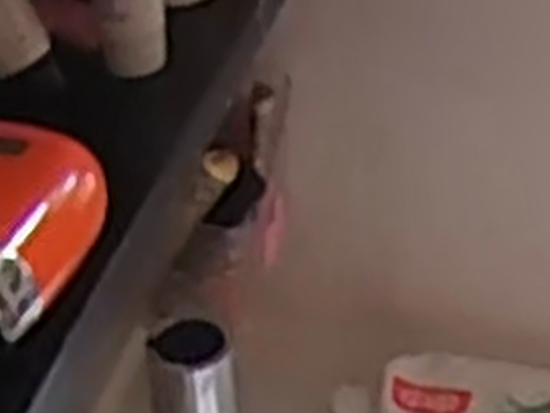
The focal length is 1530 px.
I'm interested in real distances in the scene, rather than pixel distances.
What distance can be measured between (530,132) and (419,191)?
5.8 cm

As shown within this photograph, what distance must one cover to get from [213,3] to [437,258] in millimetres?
325

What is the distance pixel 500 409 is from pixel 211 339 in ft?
0.63

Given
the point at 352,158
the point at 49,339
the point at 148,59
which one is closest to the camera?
the point at 49,339

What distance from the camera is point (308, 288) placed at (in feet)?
2.41

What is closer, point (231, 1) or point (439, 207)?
point (231, 1)

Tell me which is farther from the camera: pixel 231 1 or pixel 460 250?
pixel 460 250

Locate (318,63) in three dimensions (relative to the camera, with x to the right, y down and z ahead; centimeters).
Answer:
(2.0, -6.5, 70.0)

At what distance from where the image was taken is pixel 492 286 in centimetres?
74.3

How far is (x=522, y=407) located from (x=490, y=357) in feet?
0.12

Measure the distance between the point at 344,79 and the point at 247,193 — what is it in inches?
4.88

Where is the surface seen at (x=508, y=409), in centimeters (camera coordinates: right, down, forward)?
(10.8, 9.4, 71.7)

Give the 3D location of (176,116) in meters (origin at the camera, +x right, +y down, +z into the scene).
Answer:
(-0.026, -0.024, 0.400)

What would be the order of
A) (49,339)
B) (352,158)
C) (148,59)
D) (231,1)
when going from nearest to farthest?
(49,339)
(148,59)
(231,1)
(352,158)

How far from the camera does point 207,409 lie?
0.59 m

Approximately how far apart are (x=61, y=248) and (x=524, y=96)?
44.2 centimetres

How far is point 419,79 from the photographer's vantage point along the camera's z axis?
71.6 centimetres

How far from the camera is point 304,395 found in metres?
0.74

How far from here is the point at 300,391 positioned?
0.75 meters

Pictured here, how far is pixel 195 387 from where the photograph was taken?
1.904 feet

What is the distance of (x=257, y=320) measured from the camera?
0.73 metres

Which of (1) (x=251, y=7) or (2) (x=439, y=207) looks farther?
(2) (x=439, y=207)

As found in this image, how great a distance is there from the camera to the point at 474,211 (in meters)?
0.73
